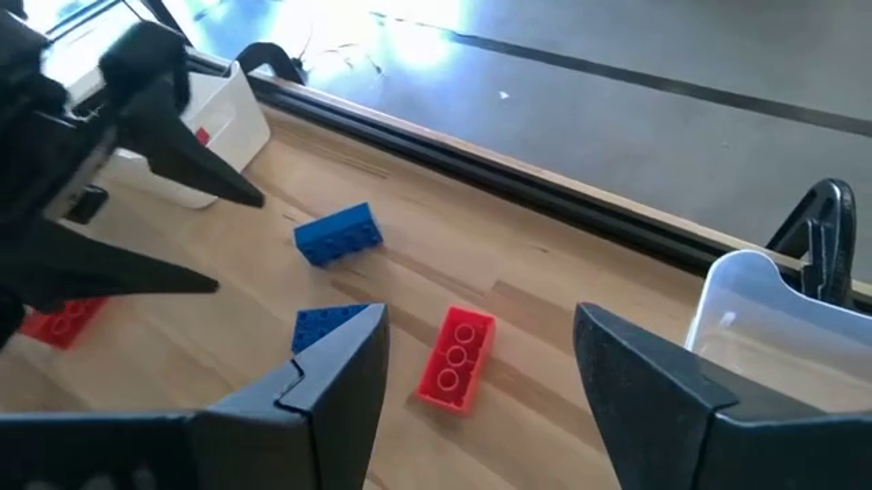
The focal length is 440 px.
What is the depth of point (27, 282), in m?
0.188
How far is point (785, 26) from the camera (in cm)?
181.7
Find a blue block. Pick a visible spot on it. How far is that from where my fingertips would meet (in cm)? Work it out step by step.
Where the fingertips would meet: pixel (488, 321), depth ≈ 10.9 cm
Blue block: pixel (337, 236), depth ≈ 35.3 cm
Forward = object depth - fingertip depth = 35.3 - 10.9 = 24.4 cm
Right of the fingertips ≈ -9.8 cm
Down from the fingertips ≈ -2.7 cm
Total distance = √(forward² + right² + down²) = √(24.4² + (-9.8)² + (-2.7)²) = 26.4 cm
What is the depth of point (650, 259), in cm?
32.7
